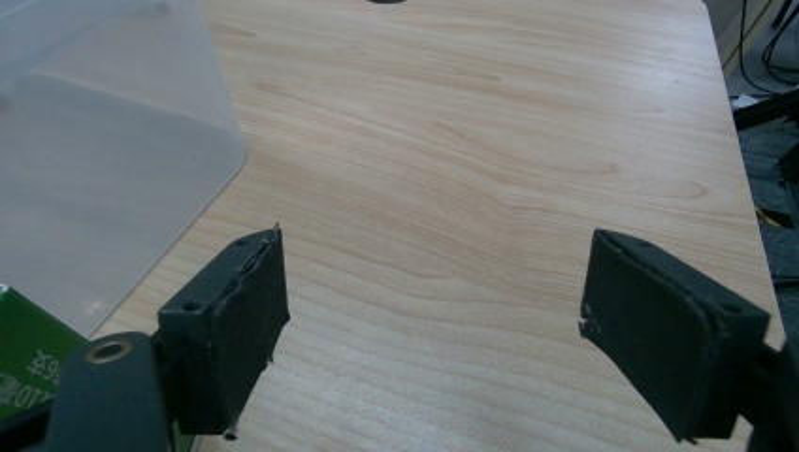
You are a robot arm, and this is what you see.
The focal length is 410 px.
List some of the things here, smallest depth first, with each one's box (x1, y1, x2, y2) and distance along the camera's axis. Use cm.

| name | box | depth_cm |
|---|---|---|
| green box | [0, 284, 87, 420] | 7.0 |
| translucent plastic container | [0, 0, 245, 335] | 13.9 |

